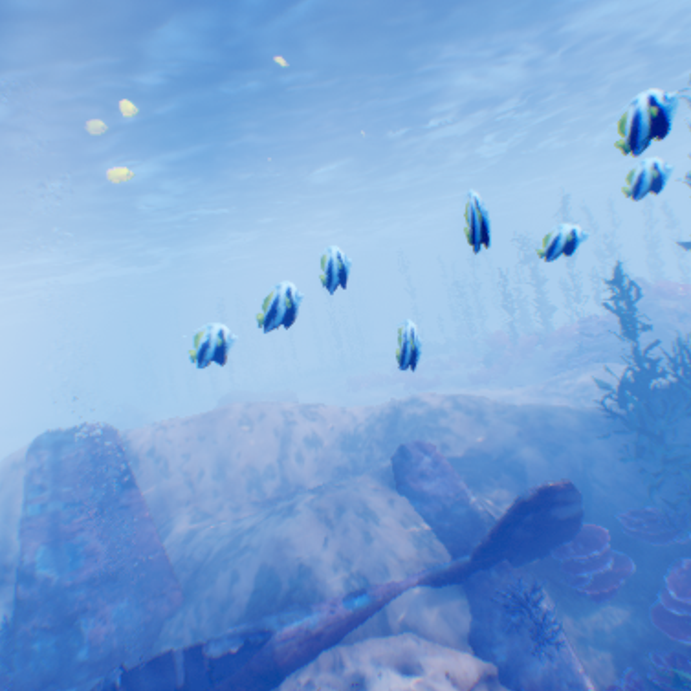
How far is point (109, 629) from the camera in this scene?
9.95 meters

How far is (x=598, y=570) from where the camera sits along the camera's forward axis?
9.80 metres

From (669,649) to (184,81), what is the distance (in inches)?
690

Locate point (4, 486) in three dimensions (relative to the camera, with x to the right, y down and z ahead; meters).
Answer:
(-8.51, 3.48, 15.02)

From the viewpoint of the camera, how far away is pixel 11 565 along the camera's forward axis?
44.9 ft

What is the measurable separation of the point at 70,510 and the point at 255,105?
47.6ft

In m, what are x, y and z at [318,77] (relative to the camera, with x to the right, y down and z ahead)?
(-0.90, -8.85, 18.79)

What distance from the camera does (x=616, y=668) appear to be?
860cm

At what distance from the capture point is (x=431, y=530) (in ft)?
32.1

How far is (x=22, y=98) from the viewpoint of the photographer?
1590 centimetres

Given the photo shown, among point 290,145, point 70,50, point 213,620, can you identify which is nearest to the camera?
point 213,620

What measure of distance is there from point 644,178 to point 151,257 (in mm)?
48102

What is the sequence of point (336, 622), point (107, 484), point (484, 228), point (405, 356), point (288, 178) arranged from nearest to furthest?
point (484, 228) → point (405, 356) → point (336, 622) → point (107, 484) → point (288, 178)

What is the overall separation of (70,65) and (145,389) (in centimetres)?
4995

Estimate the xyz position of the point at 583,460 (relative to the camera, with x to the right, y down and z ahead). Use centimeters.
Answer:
(470, 225, 1169)

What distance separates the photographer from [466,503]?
33.2 ft

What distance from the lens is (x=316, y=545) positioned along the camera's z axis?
9.41 m

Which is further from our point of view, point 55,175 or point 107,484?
point 55,175

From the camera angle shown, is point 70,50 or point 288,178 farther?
point 288,178

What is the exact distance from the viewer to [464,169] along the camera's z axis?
40422 mm

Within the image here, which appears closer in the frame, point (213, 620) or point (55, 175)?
point (213, 620)

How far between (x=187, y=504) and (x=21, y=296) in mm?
51372

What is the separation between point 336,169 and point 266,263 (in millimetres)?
44316
